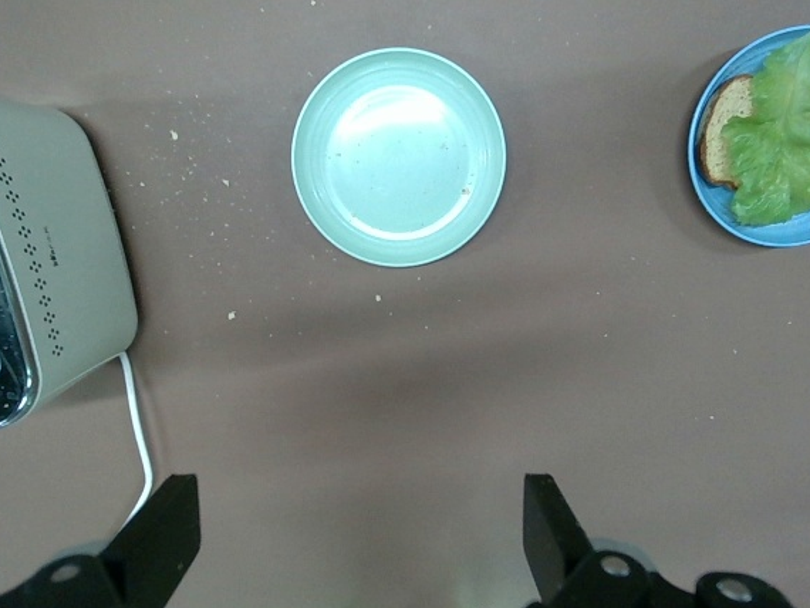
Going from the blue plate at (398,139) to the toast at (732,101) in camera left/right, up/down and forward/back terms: 304 millimeters to the right, 30 millimeters up and 25 millimeters back.
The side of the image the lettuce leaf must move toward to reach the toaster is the left.
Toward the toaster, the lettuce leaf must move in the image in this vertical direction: down.
